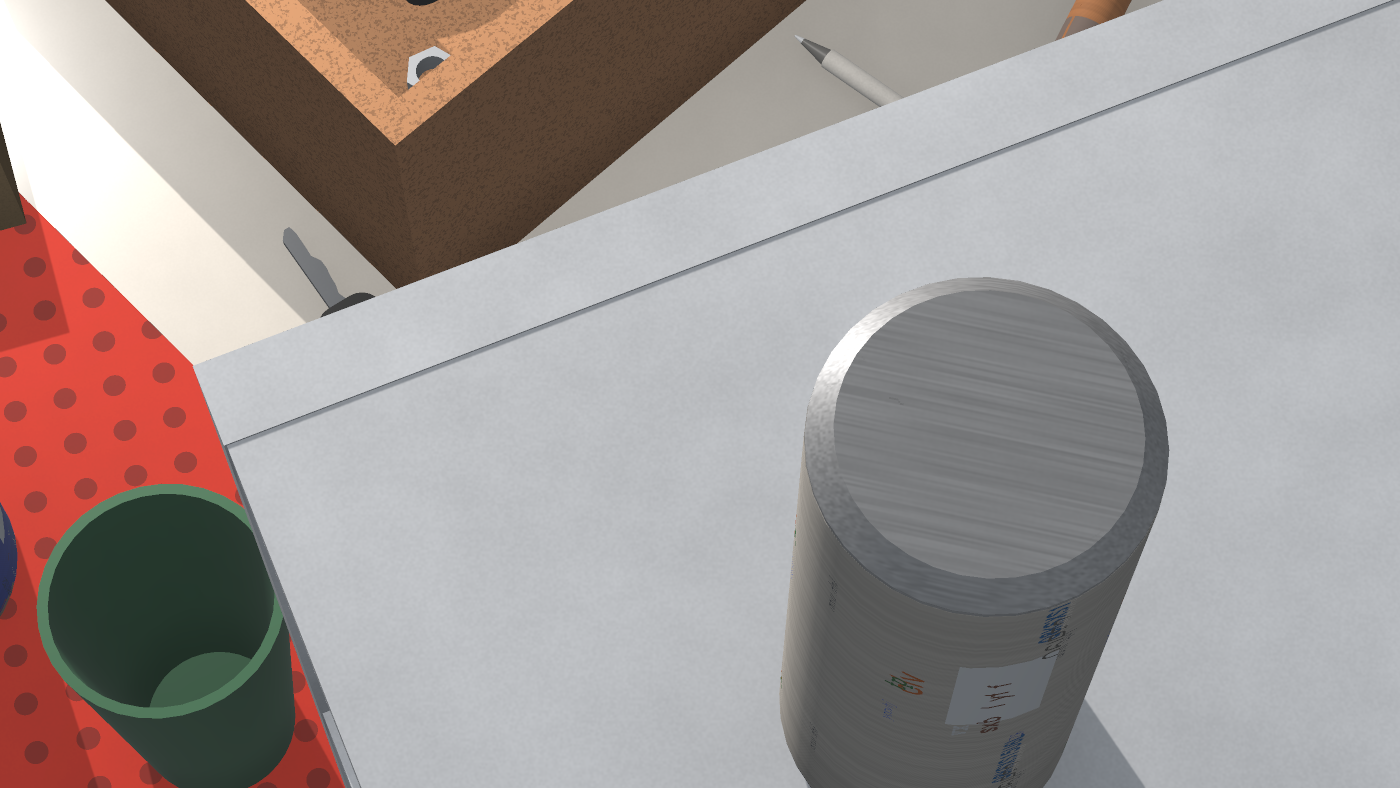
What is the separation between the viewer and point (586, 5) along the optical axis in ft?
3.007

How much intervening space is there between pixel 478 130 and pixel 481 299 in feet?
1.070

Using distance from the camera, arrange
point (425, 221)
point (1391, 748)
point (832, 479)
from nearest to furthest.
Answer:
point (832, 479), point (1391, 748), point (425, 221)

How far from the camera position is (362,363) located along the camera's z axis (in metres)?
0.598

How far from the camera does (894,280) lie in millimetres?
606

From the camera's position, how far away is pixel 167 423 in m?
0.984

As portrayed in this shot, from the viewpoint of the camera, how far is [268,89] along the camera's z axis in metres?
0.956

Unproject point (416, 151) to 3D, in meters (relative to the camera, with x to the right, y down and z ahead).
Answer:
(-0.082, -0.070, 0.902)

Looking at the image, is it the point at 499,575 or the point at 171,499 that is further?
the point at 171,499

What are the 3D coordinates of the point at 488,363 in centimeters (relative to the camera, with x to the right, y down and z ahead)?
(-4.1, -0.6, 59.9)

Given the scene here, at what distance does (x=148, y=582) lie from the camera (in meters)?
0.898

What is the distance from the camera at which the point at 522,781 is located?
0.567 m

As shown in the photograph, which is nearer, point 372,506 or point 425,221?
point 372,506

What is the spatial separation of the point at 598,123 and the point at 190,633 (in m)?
0.206

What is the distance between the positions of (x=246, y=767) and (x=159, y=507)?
9.5 centimetres

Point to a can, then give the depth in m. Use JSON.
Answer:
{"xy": [963, 536], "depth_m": 0.443}

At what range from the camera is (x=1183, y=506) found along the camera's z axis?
1.930 feet

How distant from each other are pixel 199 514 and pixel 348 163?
0.133 m
